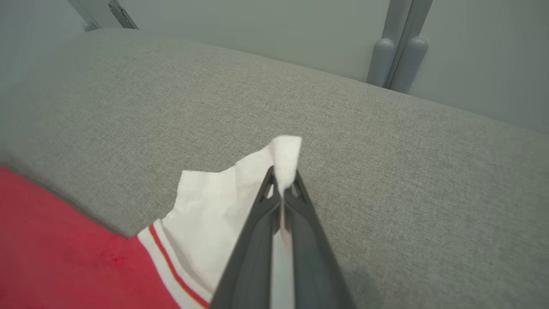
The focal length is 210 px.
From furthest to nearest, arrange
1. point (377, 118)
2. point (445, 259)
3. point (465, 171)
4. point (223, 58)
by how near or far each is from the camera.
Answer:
point (223, 58), point (377, 118), point (465, 171), point (445, 259)

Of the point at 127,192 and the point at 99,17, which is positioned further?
the point at 99,17

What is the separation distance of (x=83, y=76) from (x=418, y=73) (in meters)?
0.605

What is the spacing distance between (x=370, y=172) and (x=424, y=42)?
0.392m

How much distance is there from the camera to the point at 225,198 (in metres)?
0.149

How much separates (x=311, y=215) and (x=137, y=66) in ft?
1.022

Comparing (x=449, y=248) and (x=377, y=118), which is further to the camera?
(x=377, y=118)

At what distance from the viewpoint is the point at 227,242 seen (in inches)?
5.19

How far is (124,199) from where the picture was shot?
6.63 inches

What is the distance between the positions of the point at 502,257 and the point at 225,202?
17.2 centimetres

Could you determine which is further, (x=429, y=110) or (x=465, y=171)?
(x=429, y=110)

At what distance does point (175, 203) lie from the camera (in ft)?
0.497

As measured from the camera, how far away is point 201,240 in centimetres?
13.4

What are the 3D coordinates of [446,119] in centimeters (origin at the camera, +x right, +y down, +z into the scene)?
(14.7, -2.8, 17.5)

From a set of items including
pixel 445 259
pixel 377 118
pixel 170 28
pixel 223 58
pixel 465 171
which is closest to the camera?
pixel 445 259

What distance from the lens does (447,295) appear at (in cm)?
10.9

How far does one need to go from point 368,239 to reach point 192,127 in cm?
17.0

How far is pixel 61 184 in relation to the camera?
189 millimetres

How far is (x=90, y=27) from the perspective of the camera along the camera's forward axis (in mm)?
732

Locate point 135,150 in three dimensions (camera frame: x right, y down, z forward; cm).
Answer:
(-12.8, -0.2, 19.5)

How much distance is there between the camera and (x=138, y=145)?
7.76 inches

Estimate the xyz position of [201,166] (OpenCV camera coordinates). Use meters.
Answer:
(-0.059, 0.012, 0.173)

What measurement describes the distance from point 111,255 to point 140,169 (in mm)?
71
